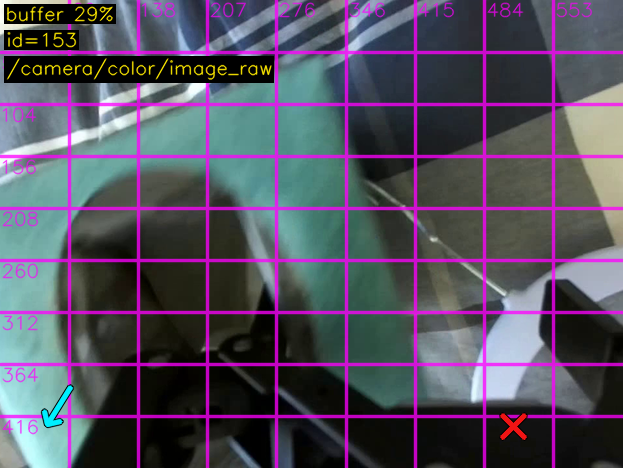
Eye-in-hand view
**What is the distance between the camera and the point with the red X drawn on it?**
8.9 centimeters

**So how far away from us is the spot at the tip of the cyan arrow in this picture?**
13.2 centimeters

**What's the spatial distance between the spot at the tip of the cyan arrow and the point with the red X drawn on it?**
11.9 centimeters

